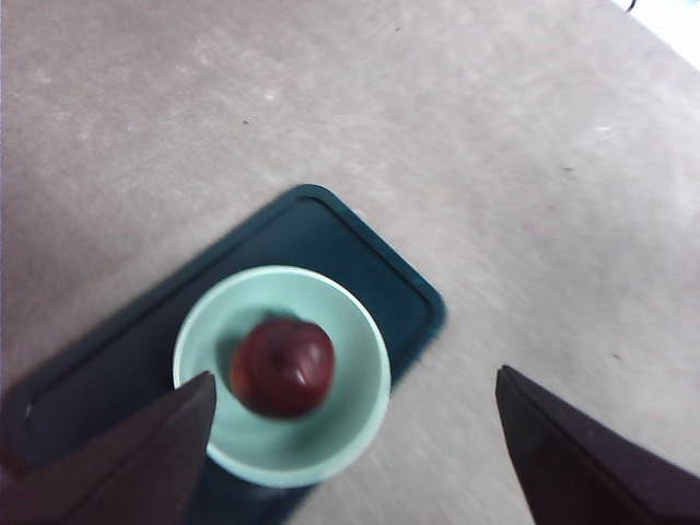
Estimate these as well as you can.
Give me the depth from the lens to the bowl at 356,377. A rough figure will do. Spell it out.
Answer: Thirty-two centimetres.
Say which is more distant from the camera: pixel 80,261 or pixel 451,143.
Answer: Pixel 451,143.
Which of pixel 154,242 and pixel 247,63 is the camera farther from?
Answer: Pixel 247,63.
